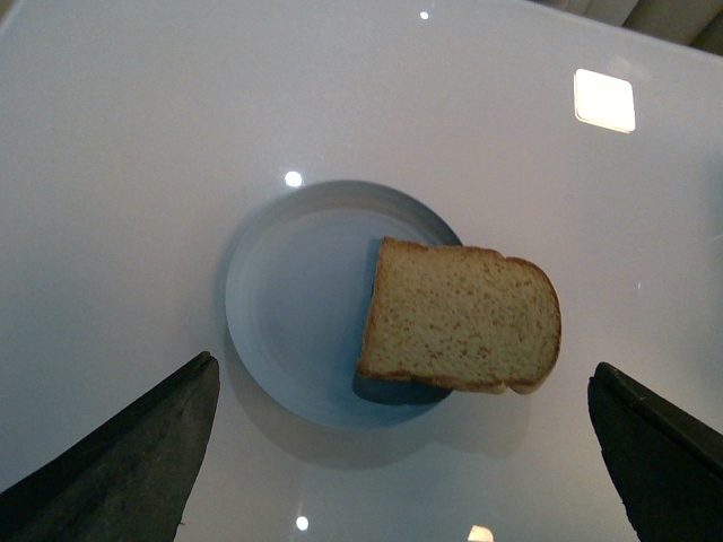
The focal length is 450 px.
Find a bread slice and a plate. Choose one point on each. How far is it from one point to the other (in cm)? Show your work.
Bread slice: pixel (463, 318), depth ≈ 33.0 cm
Plate: pixel (299, 281), depth ≈ 36.0 cm
Difference across the image ≈ 12.7 cm
Depth difference = 36.0 - 33.0 = 3.0 cm
Total distance = √(difference across the image² + depth difference²) = √(12.7² + 3.0²) = 13.0 cm
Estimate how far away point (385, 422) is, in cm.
31.9
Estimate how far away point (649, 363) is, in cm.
39.4
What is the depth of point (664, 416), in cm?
8.0
